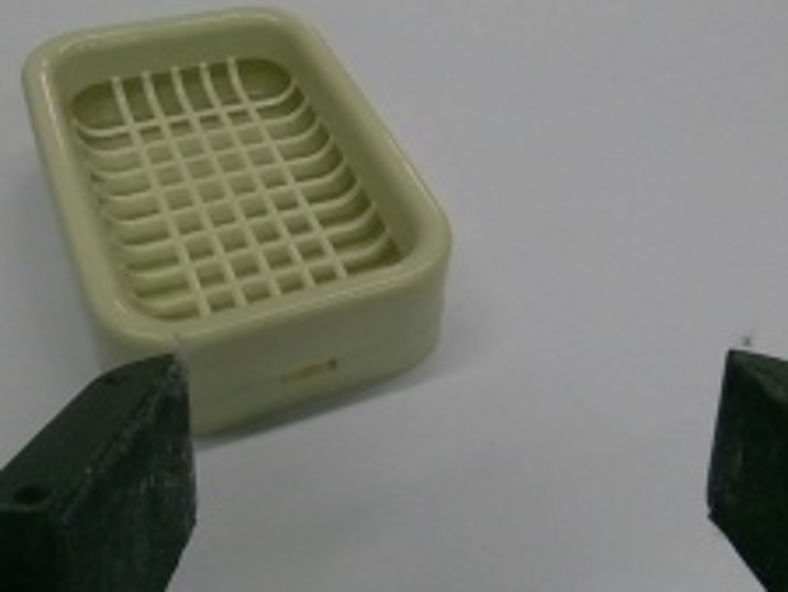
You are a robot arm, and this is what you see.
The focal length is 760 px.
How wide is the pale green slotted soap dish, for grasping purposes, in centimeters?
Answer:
approx. 8.5 centimeters
